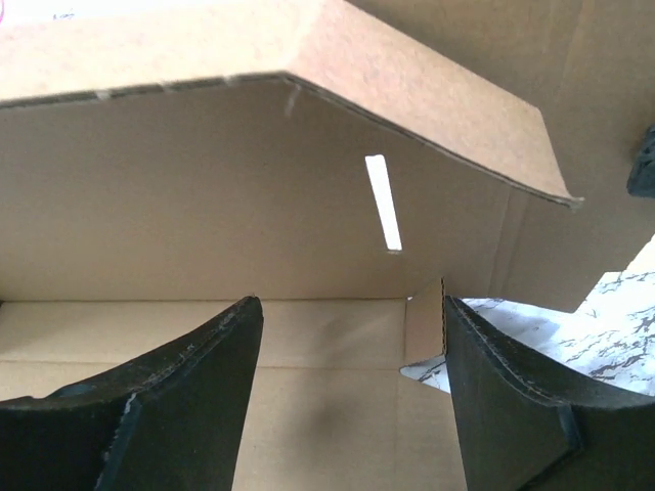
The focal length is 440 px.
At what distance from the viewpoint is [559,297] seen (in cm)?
15.6

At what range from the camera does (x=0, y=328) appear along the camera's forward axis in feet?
0.730

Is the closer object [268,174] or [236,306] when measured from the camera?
[268,174]

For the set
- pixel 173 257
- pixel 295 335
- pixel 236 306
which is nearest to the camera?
pixel 236 306

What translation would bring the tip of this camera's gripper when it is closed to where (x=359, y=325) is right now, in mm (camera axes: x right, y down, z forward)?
(6, 12, 32)

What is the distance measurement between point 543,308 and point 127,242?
0.506 ft

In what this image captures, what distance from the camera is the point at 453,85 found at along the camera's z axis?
0.068 m

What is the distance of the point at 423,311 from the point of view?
0.167 metres

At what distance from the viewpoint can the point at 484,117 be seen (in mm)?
67

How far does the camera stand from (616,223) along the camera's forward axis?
0.351ft

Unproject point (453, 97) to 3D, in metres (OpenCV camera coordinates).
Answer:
(0.019, -0.022, 0.066)

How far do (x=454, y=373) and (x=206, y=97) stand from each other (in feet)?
0.311

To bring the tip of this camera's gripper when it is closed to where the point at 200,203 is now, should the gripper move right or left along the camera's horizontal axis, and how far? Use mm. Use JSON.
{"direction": "left", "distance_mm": 42}

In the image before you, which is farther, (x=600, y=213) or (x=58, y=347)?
(x=58, y=347)

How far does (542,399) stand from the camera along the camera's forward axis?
0.063 m

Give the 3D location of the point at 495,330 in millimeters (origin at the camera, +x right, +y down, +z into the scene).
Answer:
(42, 21, 107)

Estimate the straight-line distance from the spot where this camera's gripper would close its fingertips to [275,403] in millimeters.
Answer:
56

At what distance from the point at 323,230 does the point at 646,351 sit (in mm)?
127

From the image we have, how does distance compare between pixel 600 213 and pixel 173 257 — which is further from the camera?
pixel 173 257

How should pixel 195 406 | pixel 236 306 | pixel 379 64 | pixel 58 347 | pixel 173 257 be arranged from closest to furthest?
pixel 379 64, pixel 195 406, pixel 236 306, pixel 173 257, pixel 58 347

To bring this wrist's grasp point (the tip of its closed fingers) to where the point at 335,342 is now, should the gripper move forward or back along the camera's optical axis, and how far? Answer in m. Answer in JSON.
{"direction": "forward", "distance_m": 0.032}

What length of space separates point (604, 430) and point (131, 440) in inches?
2.58

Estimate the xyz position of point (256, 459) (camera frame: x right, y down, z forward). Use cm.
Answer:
(-2.6, 8.0, 16.6)

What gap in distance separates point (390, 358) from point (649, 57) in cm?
13.2

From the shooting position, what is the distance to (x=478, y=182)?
4.01 inches

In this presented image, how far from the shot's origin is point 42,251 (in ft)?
0.546

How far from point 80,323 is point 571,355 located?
211mm
